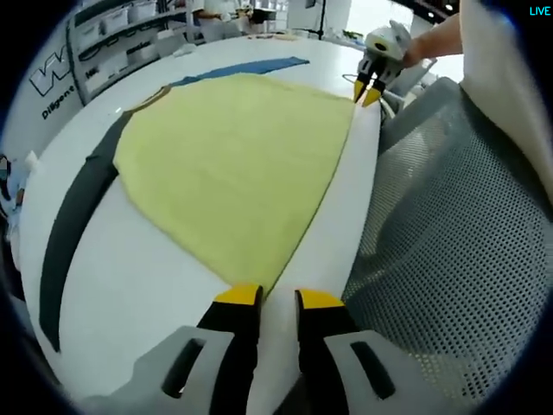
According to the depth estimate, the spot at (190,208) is 15.7 cm from the camera.
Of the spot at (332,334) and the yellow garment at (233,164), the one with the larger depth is the yellow garment at (233,164).
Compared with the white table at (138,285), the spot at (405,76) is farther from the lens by 47.0 cm.
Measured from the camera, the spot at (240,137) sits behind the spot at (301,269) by 7.6 cm.
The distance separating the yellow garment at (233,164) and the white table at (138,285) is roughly 15.5 cm.
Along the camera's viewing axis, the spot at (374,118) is 28.9 cm out.
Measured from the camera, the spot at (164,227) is 14.4 cm away.
